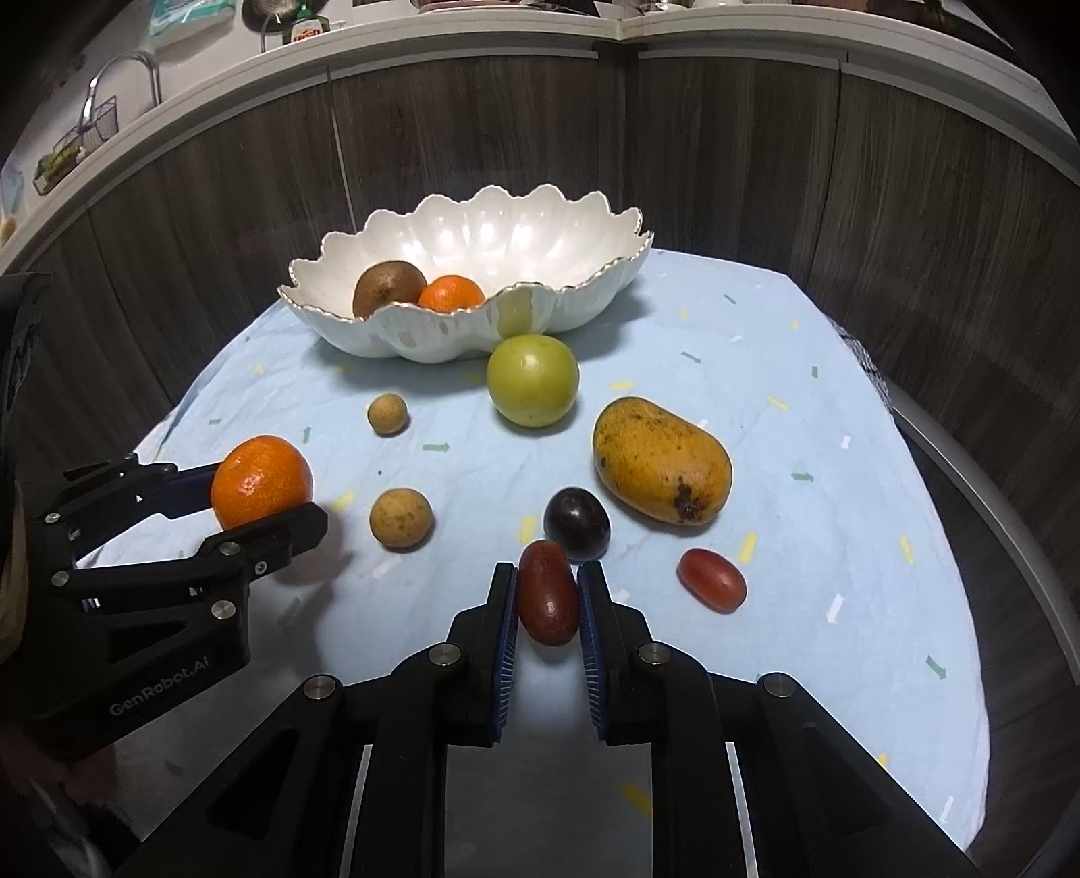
In terms of distance from the viewer, the mango is, compared with the light blue cloth near column 777, row 352, closer.
Looking at the image, the green round fruit near column 532, row 381 is positioned relative to the dark plum in this vertical direction: up.
the on-screen vertical direction for getting the green round fruit near column 532, row 381 to the dark red oblong fruit near column 549, row 591 is down
the dark plum is the destination; in depth from the camera, the light blue cloth near column 777, row 352 goes closer
